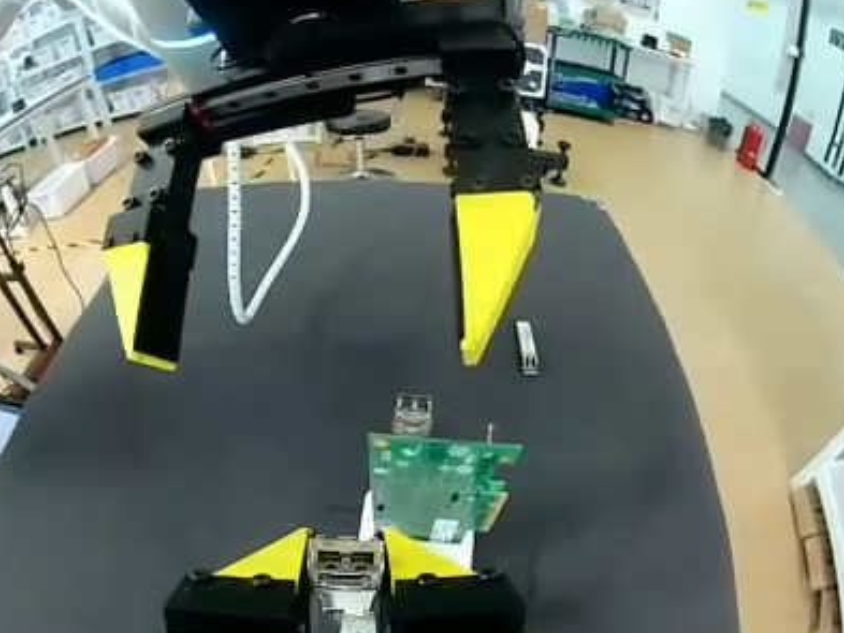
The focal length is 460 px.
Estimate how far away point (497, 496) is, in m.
0.214
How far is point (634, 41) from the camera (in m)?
2.635
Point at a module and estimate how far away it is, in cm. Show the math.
Position in the image: (437, 490)
Edge pixels: (369, 484), (508, 495)
Span in the image = sqrt((508 - 369)^2 + (495 - 484)^2) = 139 px
Physical span ≈ 7.0 cm
Distance from the camera = focal length * physical span / span in the image = 460 * 7.0 / 139 = 23.2 cm
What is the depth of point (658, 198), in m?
2.080
